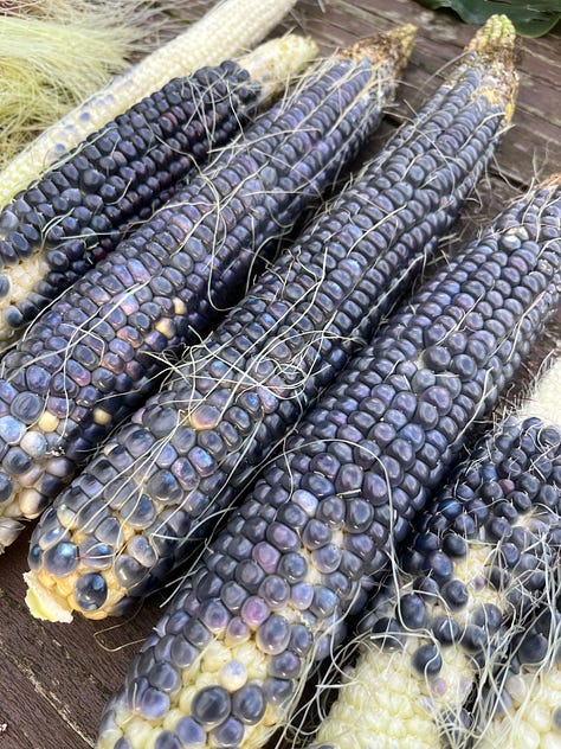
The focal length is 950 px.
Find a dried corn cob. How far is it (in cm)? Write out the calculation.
Position in the image: (264, 362)
Edges: (46, 613), (510, 68)
Apparent size = √((510 − 46)² + (613 − 68)²) = 716 px
Actual size ≈ 17.0 cm
Distance = focal length × actual size / apparent size = 950 × 17.0 / 716 = 22.6 cm
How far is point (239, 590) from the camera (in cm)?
19.5
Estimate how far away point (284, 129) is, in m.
0.264
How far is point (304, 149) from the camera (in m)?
0.264
